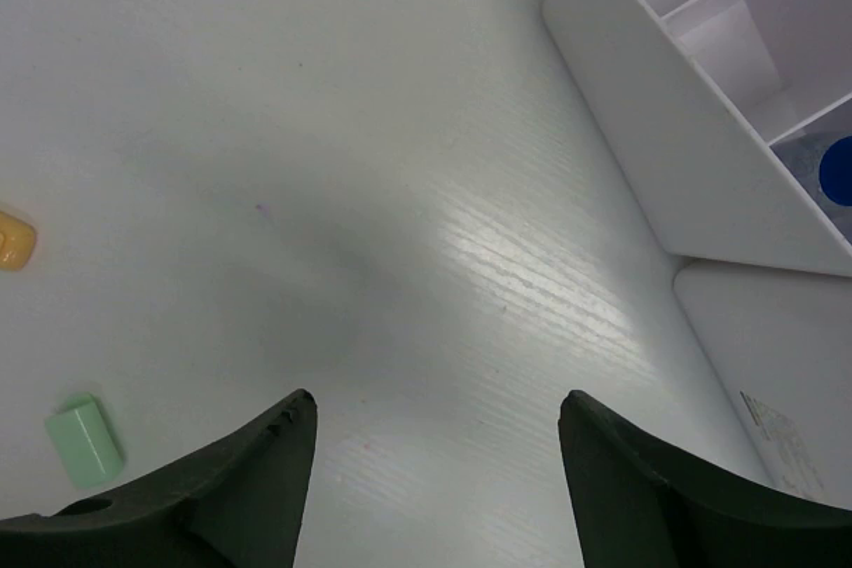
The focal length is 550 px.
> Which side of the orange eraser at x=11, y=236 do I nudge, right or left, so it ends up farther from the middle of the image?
Right.
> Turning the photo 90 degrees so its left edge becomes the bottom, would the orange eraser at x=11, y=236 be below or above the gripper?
Below.
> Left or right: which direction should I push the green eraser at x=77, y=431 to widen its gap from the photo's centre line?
Left.
